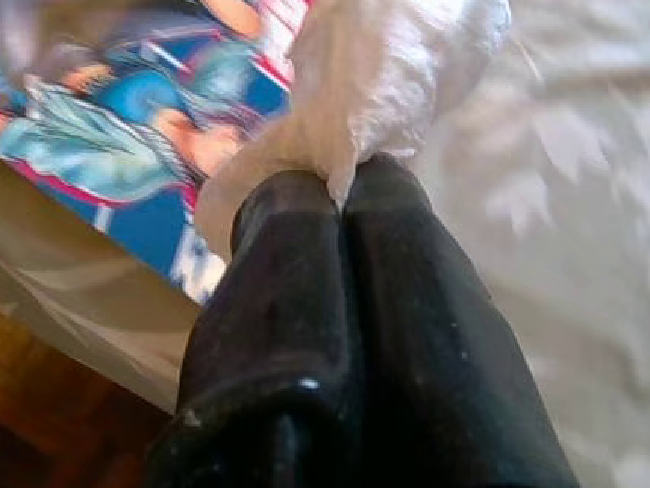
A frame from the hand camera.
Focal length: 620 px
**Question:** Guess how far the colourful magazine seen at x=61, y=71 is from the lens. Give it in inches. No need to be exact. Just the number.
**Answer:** 10

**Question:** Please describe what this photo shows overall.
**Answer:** Two black gripper fingers reach into the view, with a thin, crumpled whitish material at their tips. Behind them is a pale, wrinkled cloth-like surface with a brightly coloured printed picture lying on it. A reddish-brown floor shows in the bottom left corner.

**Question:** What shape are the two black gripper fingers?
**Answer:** They are long and tapered, getting narrower towards their tips.

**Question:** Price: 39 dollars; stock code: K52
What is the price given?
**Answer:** The price is 39 dollars.

